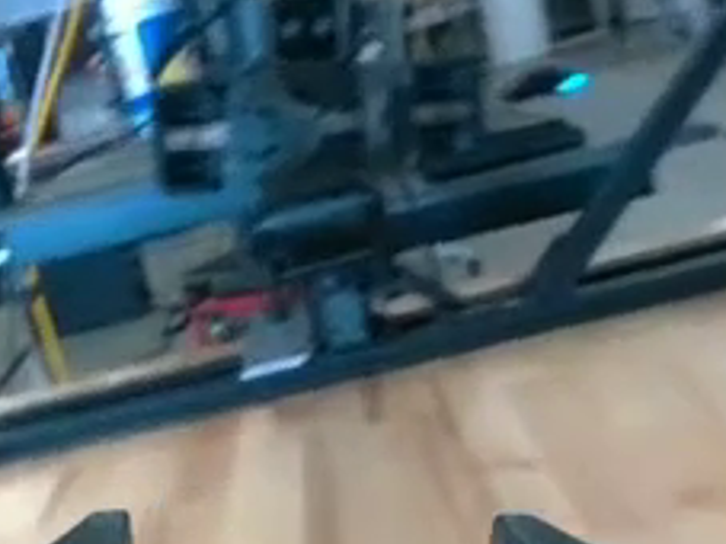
<question>By how much does the camera's distance to the point at (302, 241) exceed its distance to the point at (609, 350)?</question>
<answer>Approximately 205 millimeters.</answer>
<question>Is the point at (340, 193) out past 1000 millimeters from the camera? Answer yes or no.</question>
<answer>No.</answer>
<question>How far into the scene is the point at (436, 334), counting from the camera?</question>
<answer>Approximately 587 millimeters.</answer>
<question>Could you estimate how far the point at (644, 417) is from the camera?</question>
<answer>Approximately 455 millimeters.</answer>
<question>please estimate depth for the point at (695, 497)</question>
<answer>Approximately 391 millimeters.</answer>
<question>At what distance from the camera does the point at (641, 504) appear?</question>
<answer>Approximately 396 millimeters.</answer>
